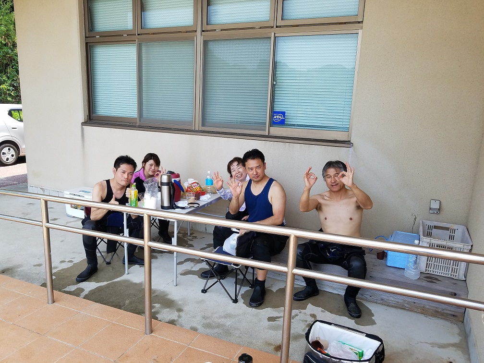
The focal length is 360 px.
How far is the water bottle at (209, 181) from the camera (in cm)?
382.5
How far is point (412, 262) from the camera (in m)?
2.865
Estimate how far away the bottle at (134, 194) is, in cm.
323.5
